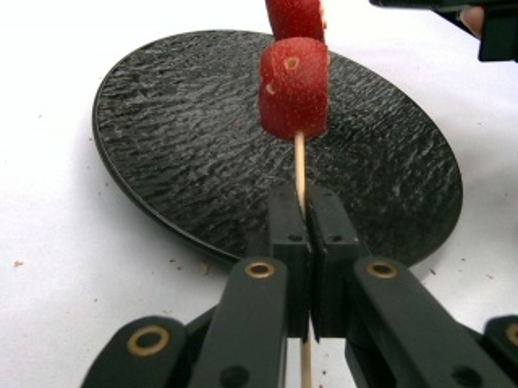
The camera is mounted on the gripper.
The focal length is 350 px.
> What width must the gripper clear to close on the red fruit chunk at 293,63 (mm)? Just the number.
21
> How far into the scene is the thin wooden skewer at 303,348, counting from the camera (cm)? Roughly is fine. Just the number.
9
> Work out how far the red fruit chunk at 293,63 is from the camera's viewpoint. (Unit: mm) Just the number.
100
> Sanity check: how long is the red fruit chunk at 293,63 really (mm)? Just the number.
29
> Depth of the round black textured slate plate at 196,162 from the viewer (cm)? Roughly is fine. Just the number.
18
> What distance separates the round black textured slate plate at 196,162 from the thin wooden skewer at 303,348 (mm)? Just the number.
112
